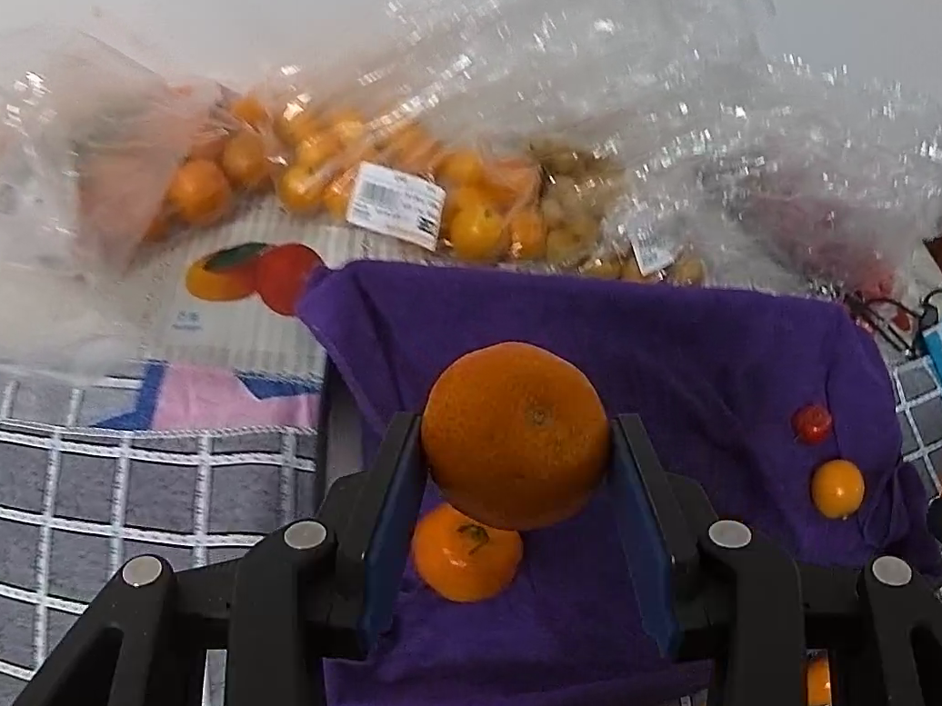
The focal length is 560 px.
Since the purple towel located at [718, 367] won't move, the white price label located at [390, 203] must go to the right in the image to meet it.
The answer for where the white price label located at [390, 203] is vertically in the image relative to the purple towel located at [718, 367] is up.
